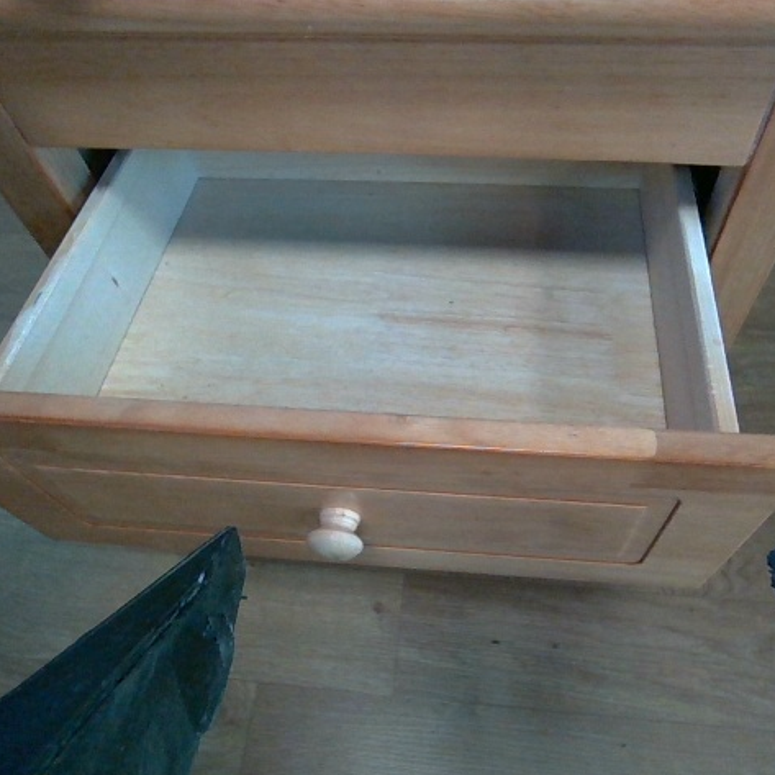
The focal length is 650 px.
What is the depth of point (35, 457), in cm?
27.9
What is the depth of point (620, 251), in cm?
43.6
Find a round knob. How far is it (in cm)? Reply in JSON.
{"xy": [339, 530], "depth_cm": 28.9}
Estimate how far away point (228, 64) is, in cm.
29.6
